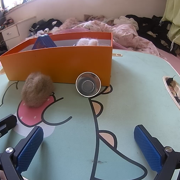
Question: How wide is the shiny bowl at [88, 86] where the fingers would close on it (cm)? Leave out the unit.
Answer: 3.9

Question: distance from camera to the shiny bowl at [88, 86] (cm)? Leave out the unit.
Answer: 17.0

